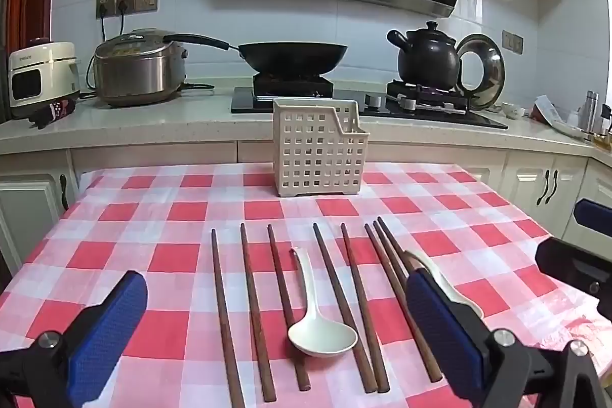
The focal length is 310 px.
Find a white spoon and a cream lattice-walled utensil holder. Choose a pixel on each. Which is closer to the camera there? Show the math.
White spoon: at (319, 329), depth ≈ 25.1 cm
Cream lattice-walled utensil holder: at (317, 154), depth ≈ 48.3 cm
Depths: 25.1 < 48.3
Closer: white spoon
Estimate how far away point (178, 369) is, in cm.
21.1
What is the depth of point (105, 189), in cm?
51.3
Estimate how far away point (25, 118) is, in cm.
72.3
